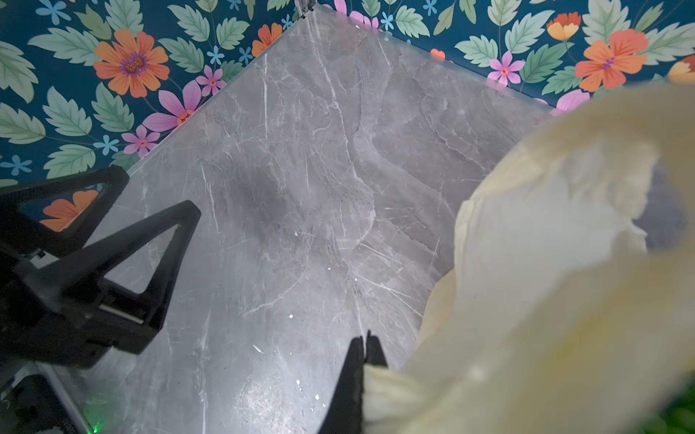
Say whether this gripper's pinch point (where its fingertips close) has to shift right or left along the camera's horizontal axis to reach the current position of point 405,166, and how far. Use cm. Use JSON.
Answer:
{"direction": "right", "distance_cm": 6.8}

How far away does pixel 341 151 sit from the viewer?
407mm

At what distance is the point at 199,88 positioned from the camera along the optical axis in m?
0.509

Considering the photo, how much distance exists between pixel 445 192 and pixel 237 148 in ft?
1.162

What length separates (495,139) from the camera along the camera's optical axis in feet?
1.308

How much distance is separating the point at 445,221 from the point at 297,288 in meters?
0.225

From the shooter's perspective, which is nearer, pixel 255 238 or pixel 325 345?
pixel 325 345

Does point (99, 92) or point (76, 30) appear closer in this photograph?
point (76, 30)

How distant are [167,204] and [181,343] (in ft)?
0.655

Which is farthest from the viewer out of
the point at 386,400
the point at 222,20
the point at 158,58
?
the point at 222,20

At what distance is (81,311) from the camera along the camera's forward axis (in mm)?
119

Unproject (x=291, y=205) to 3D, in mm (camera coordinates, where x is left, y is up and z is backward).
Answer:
(110, 6, -376)

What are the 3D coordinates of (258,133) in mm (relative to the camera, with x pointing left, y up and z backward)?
(184, 127, -432)

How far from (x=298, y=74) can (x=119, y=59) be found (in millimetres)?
280

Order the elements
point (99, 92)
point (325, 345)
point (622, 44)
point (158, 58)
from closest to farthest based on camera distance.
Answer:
point (325, 345)
point (622, 44)
point (99, 92)
point (158, 58)

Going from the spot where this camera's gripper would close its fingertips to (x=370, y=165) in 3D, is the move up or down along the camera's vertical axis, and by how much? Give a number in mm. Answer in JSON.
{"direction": "up", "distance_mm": 118}

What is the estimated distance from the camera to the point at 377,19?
523 millimetres

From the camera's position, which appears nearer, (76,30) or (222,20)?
(76,30)

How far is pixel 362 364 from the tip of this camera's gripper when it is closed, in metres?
0.019

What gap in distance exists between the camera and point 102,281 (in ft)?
0.427

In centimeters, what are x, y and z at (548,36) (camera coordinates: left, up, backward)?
(-28.1, 24.8, -37.2)

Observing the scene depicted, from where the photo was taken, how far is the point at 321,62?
0.488 m

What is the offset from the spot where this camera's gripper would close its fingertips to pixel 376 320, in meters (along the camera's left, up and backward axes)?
(-0.018, -0.082, -0.216)

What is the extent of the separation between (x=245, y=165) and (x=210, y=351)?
0.849ft

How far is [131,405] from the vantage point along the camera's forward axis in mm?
291

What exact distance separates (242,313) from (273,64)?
17.27 inches

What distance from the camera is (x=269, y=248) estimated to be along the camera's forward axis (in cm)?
35.3
